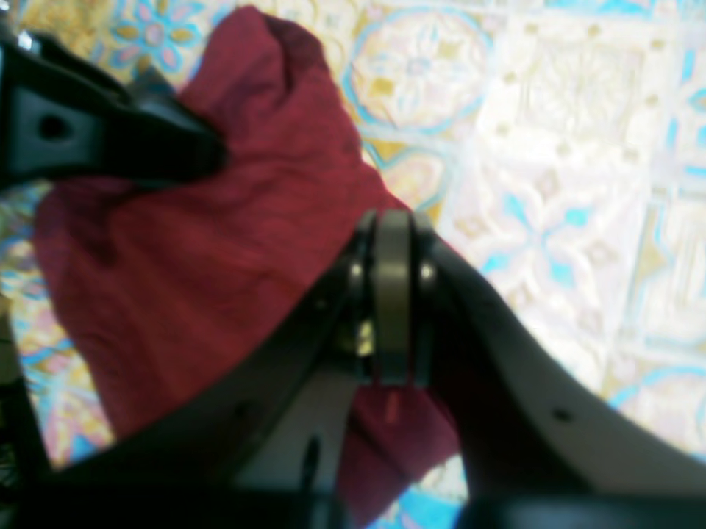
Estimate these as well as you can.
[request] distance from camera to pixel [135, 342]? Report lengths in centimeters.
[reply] It's 23.4 centimeters away.
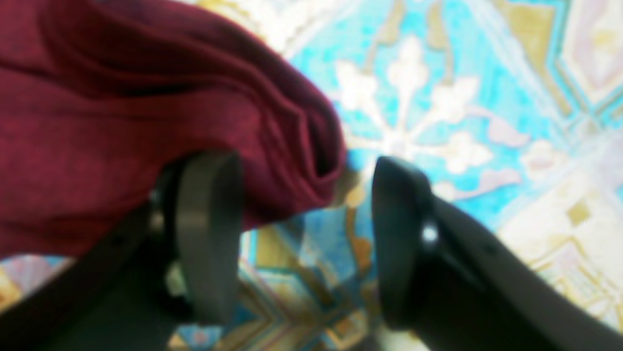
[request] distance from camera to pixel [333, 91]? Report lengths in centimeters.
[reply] It's 13.3 centimeters away.
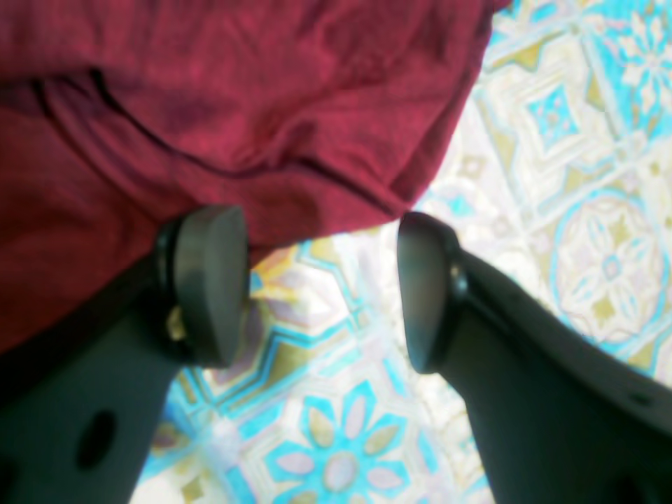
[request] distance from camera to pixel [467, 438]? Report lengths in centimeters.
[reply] It's 18.2 centimeters away.
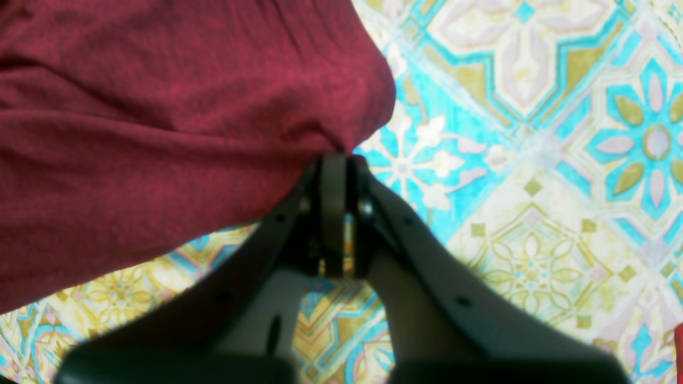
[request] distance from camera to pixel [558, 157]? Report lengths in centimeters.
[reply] It's 14.2 centimeters away.
